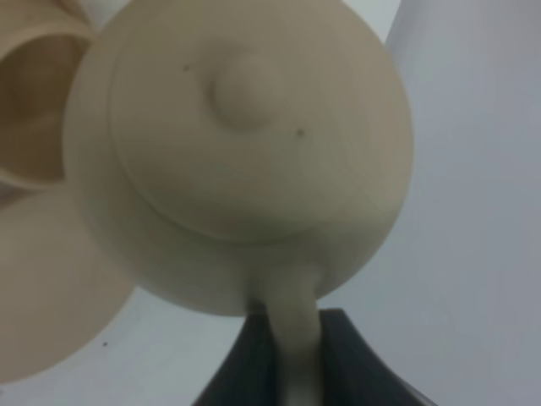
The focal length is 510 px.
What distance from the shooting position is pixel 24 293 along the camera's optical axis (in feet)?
0.820

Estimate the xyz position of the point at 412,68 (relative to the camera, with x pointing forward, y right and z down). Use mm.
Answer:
(460, 124, -120)

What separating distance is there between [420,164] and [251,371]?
41.7cm

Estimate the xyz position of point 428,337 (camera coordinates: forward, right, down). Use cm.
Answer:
(49.9, 15.1, 12.8)

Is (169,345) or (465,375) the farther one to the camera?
(465,375)

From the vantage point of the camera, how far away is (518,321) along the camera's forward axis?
0.452 meters

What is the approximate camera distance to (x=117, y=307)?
30.4cm

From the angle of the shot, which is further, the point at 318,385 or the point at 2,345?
the point at 2,345

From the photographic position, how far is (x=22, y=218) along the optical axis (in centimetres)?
22.6

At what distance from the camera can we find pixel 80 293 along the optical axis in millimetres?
278

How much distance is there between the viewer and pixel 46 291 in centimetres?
26.0

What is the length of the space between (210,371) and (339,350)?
33.2 centimetres

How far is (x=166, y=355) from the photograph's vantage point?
13.78 inches

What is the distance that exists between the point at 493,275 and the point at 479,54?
7.46 inches

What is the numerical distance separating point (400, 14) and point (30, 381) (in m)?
0.398

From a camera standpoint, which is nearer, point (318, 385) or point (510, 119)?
point (318, 385)

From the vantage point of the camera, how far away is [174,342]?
34.9 cm
